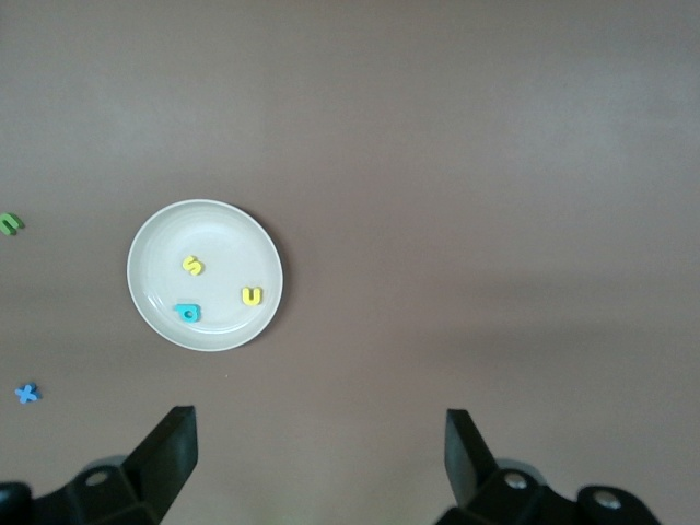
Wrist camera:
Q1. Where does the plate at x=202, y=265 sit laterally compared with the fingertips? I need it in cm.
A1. 18.2 cm to the left

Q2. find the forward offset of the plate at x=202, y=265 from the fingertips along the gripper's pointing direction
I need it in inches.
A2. Approximately 15.6 in

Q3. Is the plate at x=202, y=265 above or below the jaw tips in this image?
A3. Above

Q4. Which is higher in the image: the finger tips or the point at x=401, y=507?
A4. The finger tips

